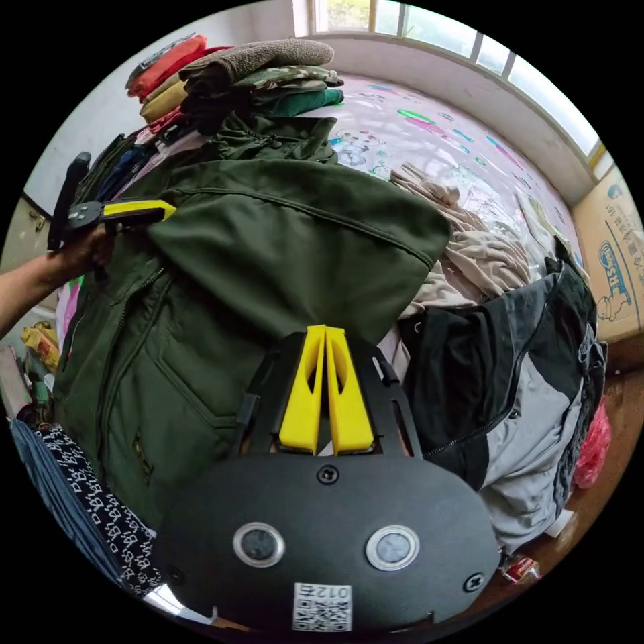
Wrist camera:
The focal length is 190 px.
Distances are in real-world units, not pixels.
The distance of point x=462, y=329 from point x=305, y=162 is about 31.8 cm.
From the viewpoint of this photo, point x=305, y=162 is 21.4 cm away.
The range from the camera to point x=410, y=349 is 21.3 cm.
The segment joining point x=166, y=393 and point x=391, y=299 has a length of 28.4 cm.
